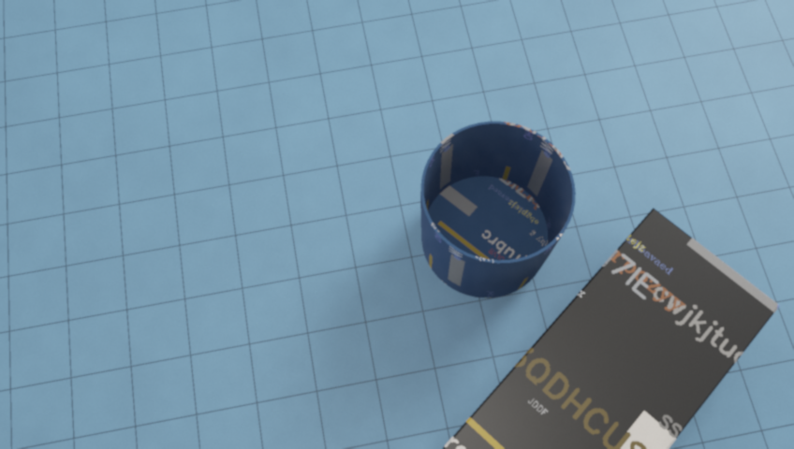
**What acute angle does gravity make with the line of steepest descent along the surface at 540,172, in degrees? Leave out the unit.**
2

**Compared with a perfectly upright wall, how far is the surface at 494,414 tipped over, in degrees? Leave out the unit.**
90

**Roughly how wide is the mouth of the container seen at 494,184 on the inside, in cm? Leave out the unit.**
5.5

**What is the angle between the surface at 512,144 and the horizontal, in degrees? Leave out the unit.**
89

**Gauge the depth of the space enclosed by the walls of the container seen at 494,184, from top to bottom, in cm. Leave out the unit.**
4.6

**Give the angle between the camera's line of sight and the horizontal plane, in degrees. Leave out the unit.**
69

